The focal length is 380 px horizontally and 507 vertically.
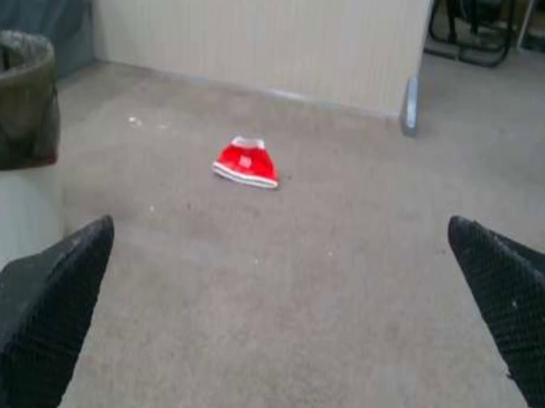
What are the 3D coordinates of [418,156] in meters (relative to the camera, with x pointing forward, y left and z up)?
(1.174, -0.425, 0.104)

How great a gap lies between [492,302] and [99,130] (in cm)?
110.5

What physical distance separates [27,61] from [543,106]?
193.0 cm

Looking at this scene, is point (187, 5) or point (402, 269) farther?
point (187, 5)

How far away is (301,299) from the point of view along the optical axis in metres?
0.652

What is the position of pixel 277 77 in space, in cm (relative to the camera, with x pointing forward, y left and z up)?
(150.6, -1.4, 36.1)

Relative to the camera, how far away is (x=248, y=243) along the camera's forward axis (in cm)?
75.3

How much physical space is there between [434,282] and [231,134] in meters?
0.642

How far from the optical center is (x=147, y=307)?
0.593 metres

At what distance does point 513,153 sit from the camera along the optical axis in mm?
1286

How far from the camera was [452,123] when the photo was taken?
1.442m

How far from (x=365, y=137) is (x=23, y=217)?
0.968 meters

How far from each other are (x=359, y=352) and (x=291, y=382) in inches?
4.65

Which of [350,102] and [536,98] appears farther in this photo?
[536,98]

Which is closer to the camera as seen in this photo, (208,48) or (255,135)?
(255,135)

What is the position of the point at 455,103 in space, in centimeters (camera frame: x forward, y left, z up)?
(164.4, -74.4, 30.5)

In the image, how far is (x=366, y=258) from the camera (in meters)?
0.760

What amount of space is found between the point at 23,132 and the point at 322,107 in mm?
1069

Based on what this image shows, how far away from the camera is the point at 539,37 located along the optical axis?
115.85 inches

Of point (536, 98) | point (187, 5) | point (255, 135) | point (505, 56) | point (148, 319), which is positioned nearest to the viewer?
point (148, 319)

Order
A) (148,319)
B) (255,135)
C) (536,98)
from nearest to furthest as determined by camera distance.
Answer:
(148,319), (255,135), (536,98)

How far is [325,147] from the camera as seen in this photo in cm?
115.2

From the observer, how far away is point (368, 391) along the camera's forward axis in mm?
525
